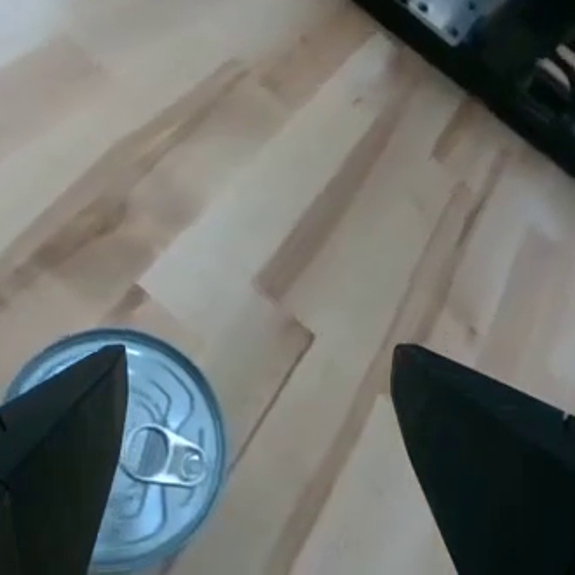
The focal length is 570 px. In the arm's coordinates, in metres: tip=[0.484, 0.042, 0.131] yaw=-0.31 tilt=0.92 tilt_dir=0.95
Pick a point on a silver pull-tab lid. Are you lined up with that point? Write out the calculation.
Silver pull-tab lid: pixel (161, 459)
Where the gripper would land if it went straight down: (112, 477)
Error right in the picture ≈ 0.013 m
Error up in the picture ≈ 0.003 m
Picture right, in the arm's axes = (cos(yaw), sin(yaw)) = (cos(-0.31), sin(-0.31)) = (0.952, -0.305)
Picture up, in the arm's axes = (-sin(yaw), cos(yaw)) = (0.305, 0.952)
Move = error right × picture right + error up × picture up = 0.013 × (0.952, -0.305) + 0.003 × (0.305, 0.952) = (0.013, -0.001) m
New position = tip + move = (0.484, 0.042) + (0.013, -0.001) = (0.497, 0.041) m
Distance to move = √(0.013² + (-0.001)²) = 0.013 m
Lined up (within 0.02 m)? 0.013 < 0.02, so yes
